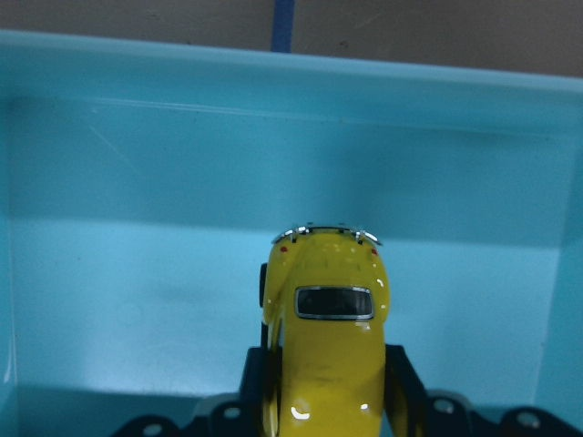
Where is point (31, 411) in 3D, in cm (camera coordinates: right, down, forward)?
(-14.6, 10.7, 22.9)

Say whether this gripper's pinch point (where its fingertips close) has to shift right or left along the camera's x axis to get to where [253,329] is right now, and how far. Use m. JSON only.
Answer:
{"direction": "left", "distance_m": 0.034}

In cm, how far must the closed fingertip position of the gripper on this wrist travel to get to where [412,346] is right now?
9.0

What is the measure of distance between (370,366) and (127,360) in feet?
0.495

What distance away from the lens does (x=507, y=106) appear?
0.163m

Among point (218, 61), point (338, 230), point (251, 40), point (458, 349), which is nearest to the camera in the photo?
point (218, 61)

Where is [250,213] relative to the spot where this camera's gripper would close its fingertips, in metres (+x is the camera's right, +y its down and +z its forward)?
(-0.035, -0.061, 0.057)

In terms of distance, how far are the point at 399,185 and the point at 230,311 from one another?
0.364 ft

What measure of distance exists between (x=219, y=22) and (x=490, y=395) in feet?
0.811

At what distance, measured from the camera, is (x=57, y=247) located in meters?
0.215

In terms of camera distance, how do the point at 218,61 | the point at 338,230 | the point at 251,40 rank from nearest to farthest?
the point at 218,61 → the point at 338,230 → the point at 251,40

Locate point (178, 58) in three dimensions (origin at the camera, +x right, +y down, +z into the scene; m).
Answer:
(-0.036, -0.048, 0.128)

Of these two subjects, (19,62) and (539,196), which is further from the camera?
(539,196)

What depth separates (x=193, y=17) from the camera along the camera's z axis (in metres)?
0.204

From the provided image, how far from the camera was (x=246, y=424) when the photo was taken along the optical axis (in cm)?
10.6

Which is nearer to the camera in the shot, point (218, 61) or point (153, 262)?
point (218, 61)

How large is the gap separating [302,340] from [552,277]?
0.169 meters

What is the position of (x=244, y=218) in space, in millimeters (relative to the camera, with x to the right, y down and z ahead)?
(-27, 1, 217)

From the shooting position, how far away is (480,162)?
0.218m

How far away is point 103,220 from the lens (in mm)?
214

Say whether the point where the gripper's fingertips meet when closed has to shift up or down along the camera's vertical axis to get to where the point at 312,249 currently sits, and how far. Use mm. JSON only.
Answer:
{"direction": "up", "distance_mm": 48}

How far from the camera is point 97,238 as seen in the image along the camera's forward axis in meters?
0.215

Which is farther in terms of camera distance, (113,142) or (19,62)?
(113,142)

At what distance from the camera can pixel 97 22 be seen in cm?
20.2

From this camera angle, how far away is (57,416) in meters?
0.230

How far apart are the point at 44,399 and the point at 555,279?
28.6 cm

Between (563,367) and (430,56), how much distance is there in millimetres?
181
